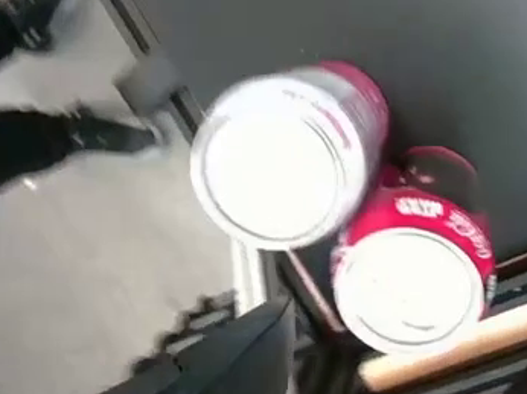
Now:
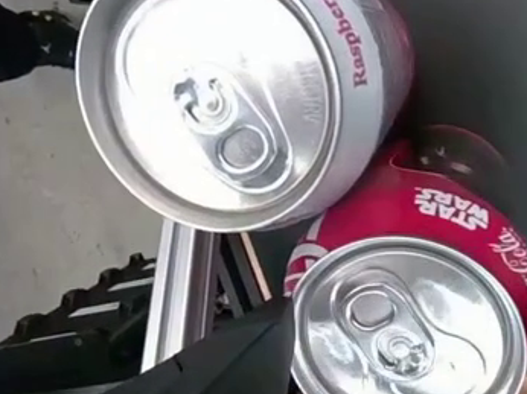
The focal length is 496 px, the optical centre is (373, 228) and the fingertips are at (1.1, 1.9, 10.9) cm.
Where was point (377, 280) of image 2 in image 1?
[384, 255]
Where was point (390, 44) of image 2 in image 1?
[363, 113]
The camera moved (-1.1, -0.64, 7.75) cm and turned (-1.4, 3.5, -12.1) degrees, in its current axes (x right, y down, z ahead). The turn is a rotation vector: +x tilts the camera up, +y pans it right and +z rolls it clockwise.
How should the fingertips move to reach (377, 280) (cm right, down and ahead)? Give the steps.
Same point in image 1: (384, 255)
Lens distortion: small
Without the rotation = (384, 255) rotated by (1.4, -3.5, 12.1) degrees = (349, 241)
Shift in y = 241 - 280 = -39 px
Pixels from centre = 241 - 228 = 13 px
Depth = (focal length · move down - pixels from centre · move ahead) / shift = (496 · (-0.64) - 13 · 7.75) / (-39) = (-317.44 - 100.75) / (-39) = -418.19 / (-39) = 10.7 cm
Right of the camera = (x - centre x) · depth / focal length = (377 - 373) · 10.7 / 496 = 0.1 cm
Down from the camera = (y - centre y) · depth / focal length = (280 - 228) · 10.7 / 496 = 1.1 cm
Offset = (right, down, depth) - fingertips = (0.1, 1.1, 10.7) - (1.1, 1.9, 10.9) = (-1.0, -0.8, -0.2) cm
Would closing now pinch that exact spot? yes
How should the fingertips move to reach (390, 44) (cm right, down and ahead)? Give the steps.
Same point in image 1: (363, 113)
Lens distortion: small
Without the rotation = (363, 113) rotated by (1.4, -3.5, 12.1) degrees = (359, 97)
Shift in y = 97 - 44 = 53 px
Pixels from centre = 97 - 228 = -131 px
Depth = (focal length · move down - pixels from centre · move ahead) / shift = (496 · (-0.64) - (-131) · 7.75) / 53 = (-317.44 - (-1015.25)) / 53 = 697.81 / 53 = 13.2 cm
Right of the camera = (x - centre x) · depth / focal length = (390 - 373) · 13.2 / 496 = 0.5 cm
Down from the camera = (y - centre y) · depth / focal length = (44 - 228) · 13.2 / 496 = -4.9 cm
Offset = (right, down, depth) - fingertips = (0.5, -4.9, 13.2) - (1.1, 1.9, 10.9) = (-0.6, -6.8, 2.3) cm
Would closing now pinch that exact spot? no
